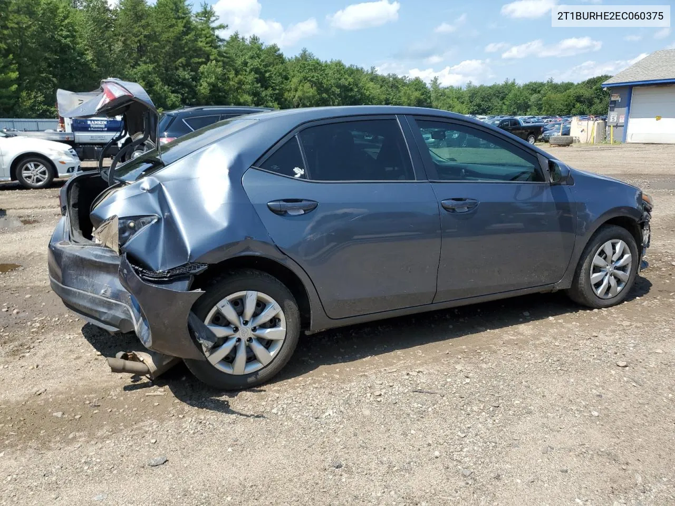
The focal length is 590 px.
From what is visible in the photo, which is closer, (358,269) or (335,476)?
(335,476)

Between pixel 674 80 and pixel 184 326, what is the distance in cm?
3590

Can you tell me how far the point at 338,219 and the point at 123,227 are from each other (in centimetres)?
129

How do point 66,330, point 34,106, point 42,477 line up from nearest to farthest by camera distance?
point 42,477 → point 66,330 → point 34,106

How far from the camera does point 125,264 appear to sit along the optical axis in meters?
3.26

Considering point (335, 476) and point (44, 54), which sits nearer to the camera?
point (335, 476)

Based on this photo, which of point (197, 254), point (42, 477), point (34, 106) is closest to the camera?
point (42, 477)

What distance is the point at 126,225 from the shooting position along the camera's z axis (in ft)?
11.3

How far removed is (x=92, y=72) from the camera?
4338 cm

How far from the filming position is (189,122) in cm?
999

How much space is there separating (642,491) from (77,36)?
48.1 metres

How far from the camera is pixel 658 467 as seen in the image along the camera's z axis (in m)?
2.85

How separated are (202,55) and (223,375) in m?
56.0

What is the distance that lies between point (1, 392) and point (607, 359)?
3.96 meters

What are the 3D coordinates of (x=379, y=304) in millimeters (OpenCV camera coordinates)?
(285, 353, 3986)

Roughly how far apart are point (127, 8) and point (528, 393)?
57222 millimetres

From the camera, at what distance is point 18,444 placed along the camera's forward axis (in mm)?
3088

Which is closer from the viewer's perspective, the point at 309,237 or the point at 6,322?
the point at 309,237

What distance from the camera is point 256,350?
3582 millimetres

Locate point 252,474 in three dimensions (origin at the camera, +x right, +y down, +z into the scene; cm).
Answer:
(-41, 107, 282)

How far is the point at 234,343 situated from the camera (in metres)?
3.52

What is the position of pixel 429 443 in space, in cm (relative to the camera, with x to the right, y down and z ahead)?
(48, 100, 306)

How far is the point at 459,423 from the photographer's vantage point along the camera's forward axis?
325 centimetres
